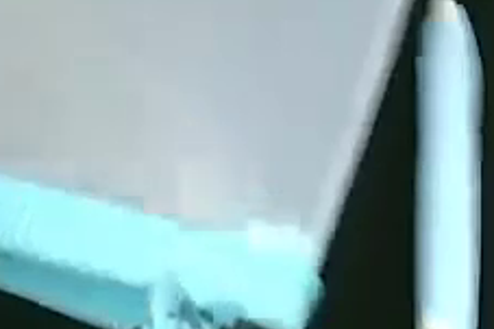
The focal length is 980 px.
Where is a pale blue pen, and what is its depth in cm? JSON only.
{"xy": [447, 210], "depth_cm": 19.9}
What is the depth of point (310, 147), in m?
0.205
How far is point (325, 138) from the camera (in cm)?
20.6
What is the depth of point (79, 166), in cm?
19.9
